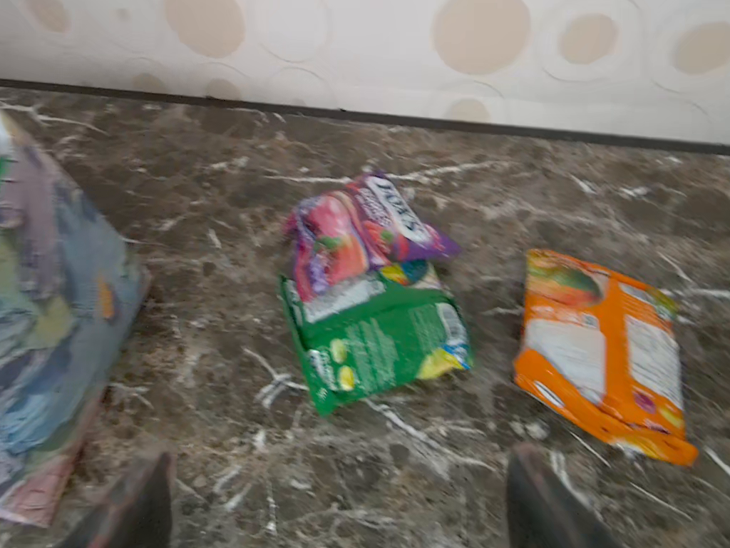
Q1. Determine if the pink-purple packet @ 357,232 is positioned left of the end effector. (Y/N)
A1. N.

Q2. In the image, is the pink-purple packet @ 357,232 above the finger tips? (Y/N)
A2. Y.

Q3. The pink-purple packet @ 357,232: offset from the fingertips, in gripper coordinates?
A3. 2.4 cm to the right / 13.3 cm down / 32.4 cm forward.

